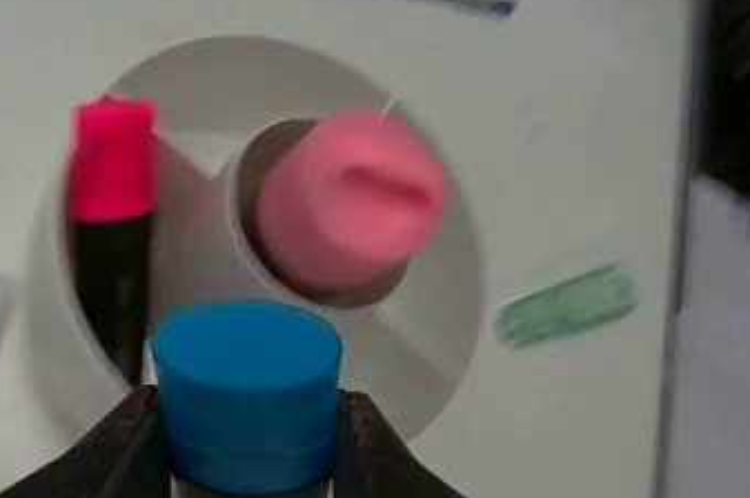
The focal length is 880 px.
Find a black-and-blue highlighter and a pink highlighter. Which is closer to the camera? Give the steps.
Black-and-blue highlighter: at (245, 361), depth ~ 12.8 cm
Pink highlighter: at (352, 205), depth ~ 22.0 cm
Compare the depths: 12.8 < 22.0
Closer: black-and-blue highlighter
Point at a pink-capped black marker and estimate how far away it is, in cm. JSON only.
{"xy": [114, 194], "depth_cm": 24.7}
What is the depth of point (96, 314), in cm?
25.9
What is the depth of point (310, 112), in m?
0.325
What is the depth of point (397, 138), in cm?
22.2
